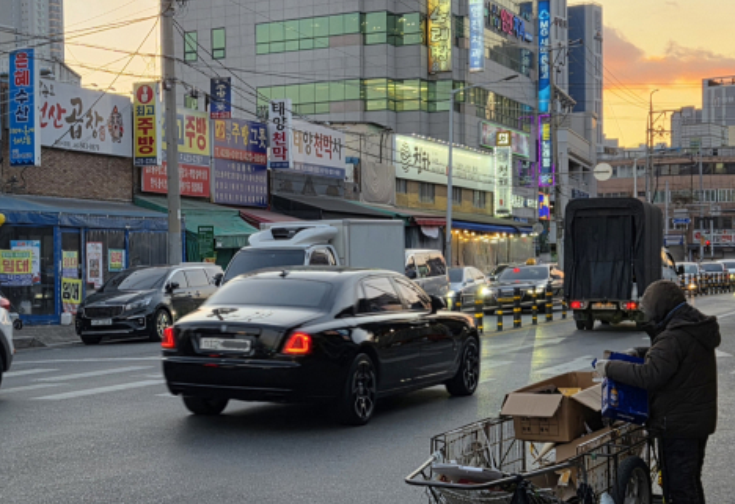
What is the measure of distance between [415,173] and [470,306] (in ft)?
80.3

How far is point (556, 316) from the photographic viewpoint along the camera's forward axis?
104 feet

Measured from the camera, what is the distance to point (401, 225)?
2614 cm

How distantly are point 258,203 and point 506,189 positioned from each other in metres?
32.4

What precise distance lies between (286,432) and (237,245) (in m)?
24.5

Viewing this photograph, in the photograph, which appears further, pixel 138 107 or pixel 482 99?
pixel 482 99

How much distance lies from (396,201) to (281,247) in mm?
33197

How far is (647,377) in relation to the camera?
229 inches

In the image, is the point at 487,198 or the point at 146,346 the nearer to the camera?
the point at 146,346

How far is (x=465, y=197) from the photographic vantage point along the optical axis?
212 feet

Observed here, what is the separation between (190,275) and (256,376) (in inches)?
552

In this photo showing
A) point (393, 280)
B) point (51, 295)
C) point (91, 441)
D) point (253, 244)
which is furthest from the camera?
point (51, 295)

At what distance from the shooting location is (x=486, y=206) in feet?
223

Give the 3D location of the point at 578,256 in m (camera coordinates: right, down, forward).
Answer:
(4.99, 0.11, 24.92)

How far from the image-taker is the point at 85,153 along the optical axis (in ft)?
100

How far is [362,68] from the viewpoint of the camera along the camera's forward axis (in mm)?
67259

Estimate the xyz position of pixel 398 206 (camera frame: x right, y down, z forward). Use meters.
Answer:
(1.54, -2.30, 52.85)

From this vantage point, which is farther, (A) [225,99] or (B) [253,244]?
(A) [225,99]

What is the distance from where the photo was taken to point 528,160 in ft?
251

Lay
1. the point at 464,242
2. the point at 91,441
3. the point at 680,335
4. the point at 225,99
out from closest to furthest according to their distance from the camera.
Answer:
1. the point at 680,335
2. the point at 91,441
3. the point at 225,99
4. the point at 464,242

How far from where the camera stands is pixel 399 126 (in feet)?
223

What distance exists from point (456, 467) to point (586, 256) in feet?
65.4

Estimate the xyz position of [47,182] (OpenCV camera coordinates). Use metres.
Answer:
(-9.04, -1.96, 29.21)
